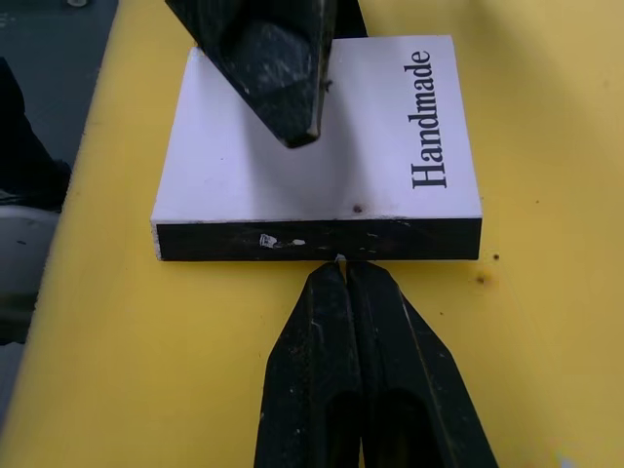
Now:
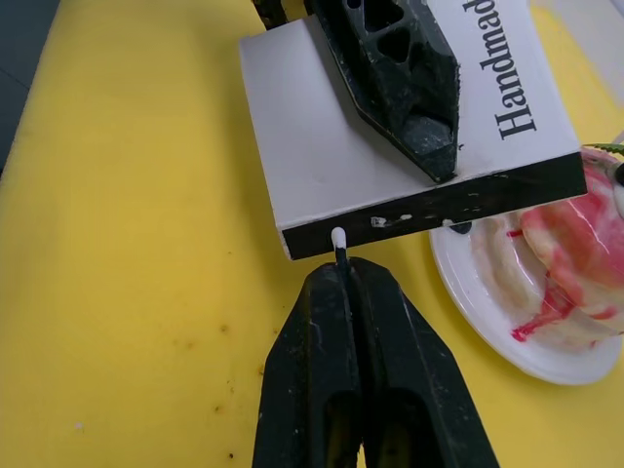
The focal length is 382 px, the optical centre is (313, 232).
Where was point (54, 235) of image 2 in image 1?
[127, 244]
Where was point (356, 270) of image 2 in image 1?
on the gripper
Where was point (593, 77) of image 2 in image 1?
out of view
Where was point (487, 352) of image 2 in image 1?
out of view
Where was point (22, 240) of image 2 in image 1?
[94, 254]
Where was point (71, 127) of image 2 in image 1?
[143, 111]
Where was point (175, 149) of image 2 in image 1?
hidden
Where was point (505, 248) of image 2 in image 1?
out of view
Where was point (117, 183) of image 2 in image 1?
hidden
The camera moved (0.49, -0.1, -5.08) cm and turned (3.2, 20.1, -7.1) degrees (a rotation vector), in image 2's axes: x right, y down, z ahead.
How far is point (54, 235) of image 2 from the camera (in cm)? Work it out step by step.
Same point in image 1: (127, 244)
Lens distortion: small
With the camera's turn undone = (127, 244) rotated by (-3.2, -20.1, 7.1) degrees = (-85, 232)
Disparity in x = -85 - 54 = -139 px
Pixels from centre = -85 - 313 = -398 px
Depth = (focal length * move right - pixels from centre * move ahead) / disparity = (382 * 0.49 - (-398) * (-5.08)) / (-139) = (187.18 - 2021.84) / (-139) = -1834.66 / (-139) = 13.2 cm
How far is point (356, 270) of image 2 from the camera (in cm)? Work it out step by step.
Same point in image 1: it moves with the camera, so can't triangulate
Depth: about 9.1 cm
